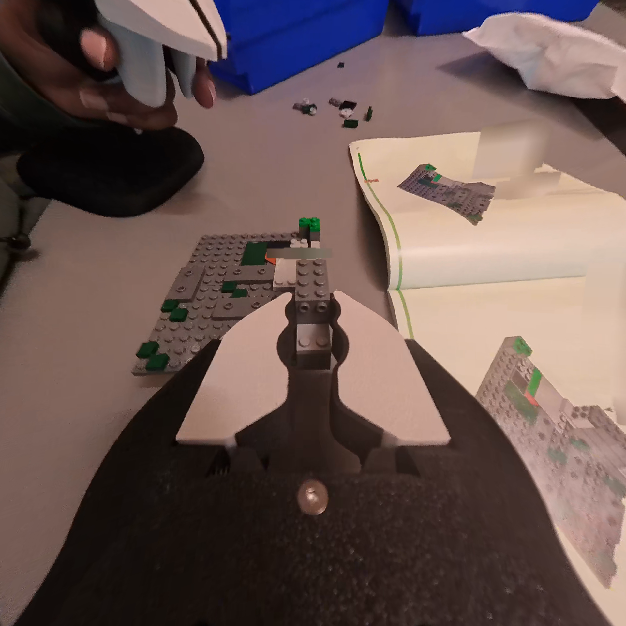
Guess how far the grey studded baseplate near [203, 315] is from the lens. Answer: 16.0 centimeters.
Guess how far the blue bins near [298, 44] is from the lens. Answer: 33.8 centimeters.
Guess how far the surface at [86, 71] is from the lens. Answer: 15.5 centimeters.
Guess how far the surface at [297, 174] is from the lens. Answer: 26.1 centimeters.
